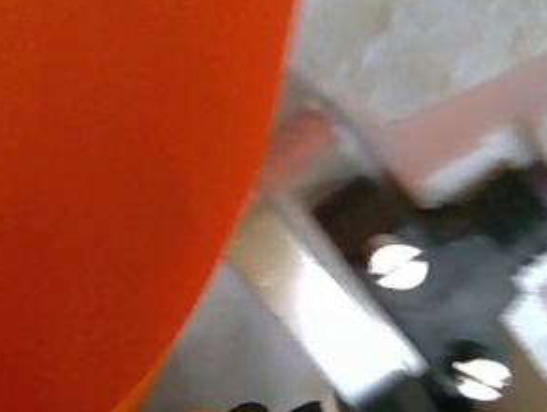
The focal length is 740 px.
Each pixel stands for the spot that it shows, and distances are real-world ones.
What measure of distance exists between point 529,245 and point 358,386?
2.5 centimetres

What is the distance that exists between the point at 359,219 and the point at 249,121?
0.60 inches

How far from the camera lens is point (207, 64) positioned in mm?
79

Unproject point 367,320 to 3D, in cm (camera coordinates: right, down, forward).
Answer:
(1.0, 1.3, 8.3)

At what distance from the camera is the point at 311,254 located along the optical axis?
80 mm

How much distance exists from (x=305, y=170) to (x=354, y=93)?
15.6cm

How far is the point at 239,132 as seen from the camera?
7.8 centimetres

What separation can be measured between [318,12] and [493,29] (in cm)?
13.4

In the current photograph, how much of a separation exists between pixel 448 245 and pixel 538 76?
2.4 cm

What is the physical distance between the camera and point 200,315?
0.584 ft

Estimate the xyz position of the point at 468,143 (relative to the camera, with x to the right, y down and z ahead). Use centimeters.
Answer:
(2.1, -0.7, 8.1)

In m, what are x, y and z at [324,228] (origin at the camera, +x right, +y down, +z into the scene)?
(0.005, 0.002, 0.077)

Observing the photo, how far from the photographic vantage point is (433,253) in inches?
2.92

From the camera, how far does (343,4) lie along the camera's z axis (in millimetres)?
223

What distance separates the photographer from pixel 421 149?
83 mm

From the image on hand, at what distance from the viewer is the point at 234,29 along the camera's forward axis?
0.077 m

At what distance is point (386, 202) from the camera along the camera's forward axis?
7.5 centimetres
